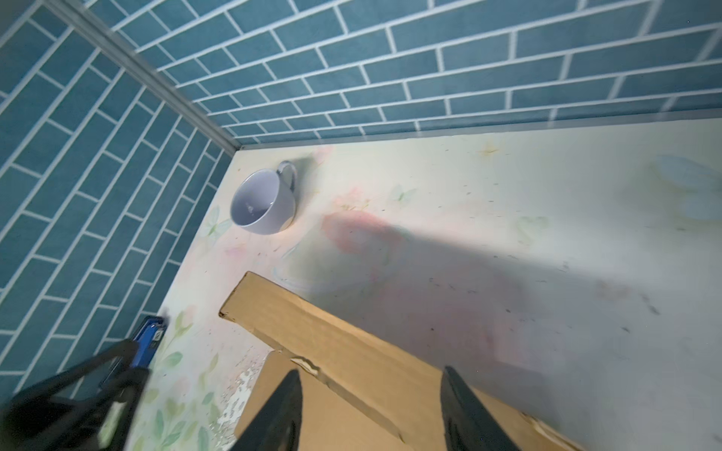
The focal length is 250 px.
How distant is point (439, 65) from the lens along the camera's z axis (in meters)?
0.38

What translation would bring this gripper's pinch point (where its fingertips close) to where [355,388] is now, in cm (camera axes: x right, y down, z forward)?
(-0.8, 5.8, 9.6)

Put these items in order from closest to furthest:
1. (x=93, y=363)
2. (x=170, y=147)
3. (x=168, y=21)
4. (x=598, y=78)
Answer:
(x=93, y=363)
(x=598, y=78)
(x=168, y=21)
(x=170, y=147)

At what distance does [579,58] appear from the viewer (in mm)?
322

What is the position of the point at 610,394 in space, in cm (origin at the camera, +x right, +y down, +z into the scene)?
(24.6, 15.0, 25.3)

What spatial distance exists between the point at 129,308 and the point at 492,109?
0.87 meters

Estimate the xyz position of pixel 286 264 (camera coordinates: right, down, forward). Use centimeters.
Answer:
(-15.0, 5.6, 48.9)

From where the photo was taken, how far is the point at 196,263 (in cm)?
60.6

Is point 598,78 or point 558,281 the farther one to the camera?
point 598,78

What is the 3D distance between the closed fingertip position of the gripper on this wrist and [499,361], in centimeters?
27.2

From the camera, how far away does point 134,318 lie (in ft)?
1.98

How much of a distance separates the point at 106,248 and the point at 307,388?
54.4cm

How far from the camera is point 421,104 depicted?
45.2 centimetres

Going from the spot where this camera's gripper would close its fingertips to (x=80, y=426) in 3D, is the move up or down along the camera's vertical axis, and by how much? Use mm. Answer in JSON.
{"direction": "down", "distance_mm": 70}

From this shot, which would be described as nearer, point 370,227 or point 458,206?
point 458,206

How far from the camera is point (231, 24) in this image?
1.385 ft

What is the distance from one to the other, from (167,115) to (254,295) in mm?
614

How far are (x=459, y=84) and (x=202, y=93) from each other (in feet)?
1.94

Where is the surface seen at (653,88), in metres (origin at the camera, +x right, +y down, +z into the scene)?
(0.367, -0.173, 0.322)

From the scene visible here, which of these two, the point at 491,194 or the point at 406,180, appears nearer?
the point at 491,194

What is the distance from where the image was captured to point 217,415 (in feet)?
1.37

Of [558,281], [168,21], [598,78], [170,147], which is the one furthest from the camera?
[170,147]

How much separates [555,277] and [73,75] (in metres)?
0.88

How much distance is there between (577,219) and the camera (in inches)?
12.76

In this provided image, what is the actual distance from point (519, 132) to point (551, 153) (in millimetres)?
58

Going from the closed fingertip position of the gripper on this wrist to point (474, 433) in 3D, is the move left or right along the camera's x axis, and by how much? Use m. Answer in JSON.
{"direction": "right", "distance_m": 0.027}

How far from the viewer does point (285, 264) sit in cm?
49.0
